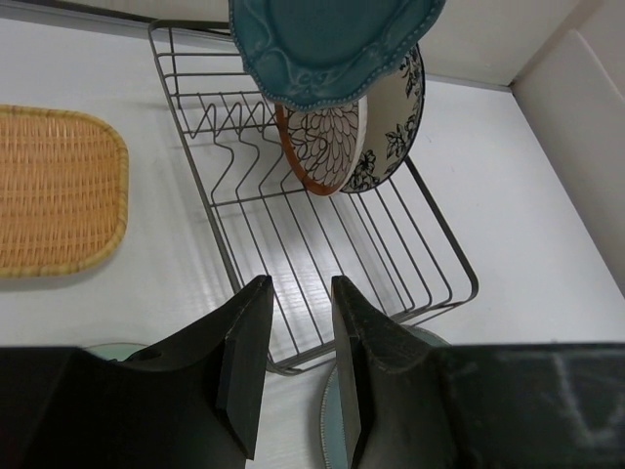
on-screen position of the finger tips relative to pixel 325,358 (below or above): above
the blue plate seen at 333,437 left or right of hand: right
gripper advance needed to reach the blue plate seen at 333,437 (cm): 0.5
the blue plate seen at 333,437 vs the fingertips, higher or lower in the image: lower
